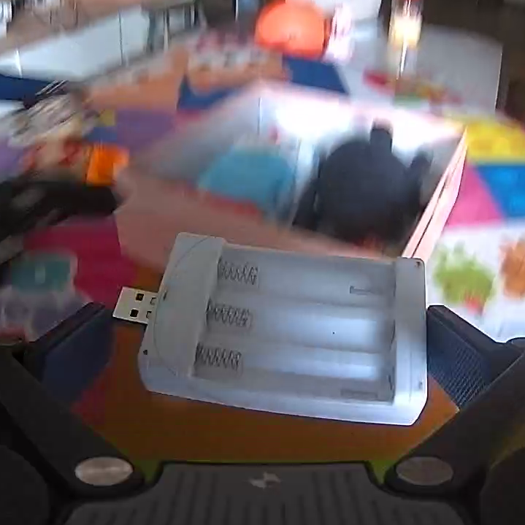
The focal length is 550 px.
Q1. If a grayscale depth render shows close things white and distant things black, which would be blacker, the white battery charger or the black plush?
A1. the black plush

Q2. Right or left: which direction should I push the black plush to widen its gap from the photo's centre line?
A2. right

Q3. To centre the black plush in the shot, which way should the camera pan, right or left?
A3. right

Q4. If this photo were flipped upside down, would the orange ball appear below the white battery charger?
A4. yes

